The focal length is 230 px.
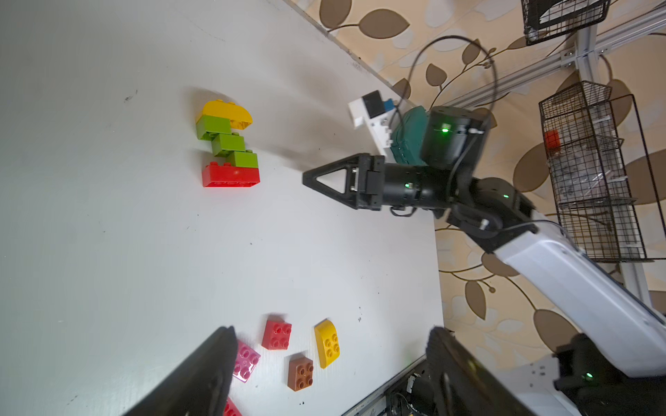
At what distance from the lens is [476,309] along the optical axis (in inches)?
29.32

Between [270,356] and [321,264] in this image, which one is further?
[321,264]

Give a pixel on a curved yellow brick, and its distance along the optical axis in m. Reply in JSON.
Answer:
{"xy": [229, 112], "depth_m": 0.306}

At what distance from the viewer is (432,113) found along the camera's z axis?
287 millimetres

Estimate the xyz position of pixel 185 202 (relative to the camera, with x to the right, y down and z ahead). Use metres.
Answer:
(-0.179, -0.006, 0.284)

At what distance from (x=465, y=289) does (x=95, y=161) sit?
0.92 metres

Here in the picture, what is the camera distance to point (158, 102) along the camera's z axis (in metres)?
0.28

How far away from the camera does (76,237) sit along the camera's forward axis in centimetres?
21.8

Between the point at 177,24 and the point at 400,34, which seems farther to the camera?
the point at 400,34

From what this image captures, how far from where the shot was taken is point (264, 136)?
37.2 cm

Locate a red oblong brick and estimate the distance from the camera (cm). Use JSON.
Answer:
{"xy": [231, 176], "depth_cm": 29.6}

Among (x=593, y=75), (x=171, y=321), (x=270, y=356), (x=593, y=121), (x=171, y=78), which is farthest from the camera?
(x=593, y=75)

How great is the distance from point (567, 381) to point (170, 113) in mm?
580

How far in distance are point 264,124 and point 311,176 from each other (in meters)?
0.13

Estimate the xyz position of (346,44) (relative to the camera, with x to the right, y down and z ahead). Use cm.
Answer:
(3.5, -37.6, 57.2)

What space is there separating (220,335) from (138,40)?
34.9cm

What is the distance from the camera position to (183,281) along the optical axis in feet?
0.89

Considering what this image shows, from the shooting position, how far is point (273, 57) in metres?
0.41

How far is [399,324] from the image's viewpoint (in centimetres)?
56.3
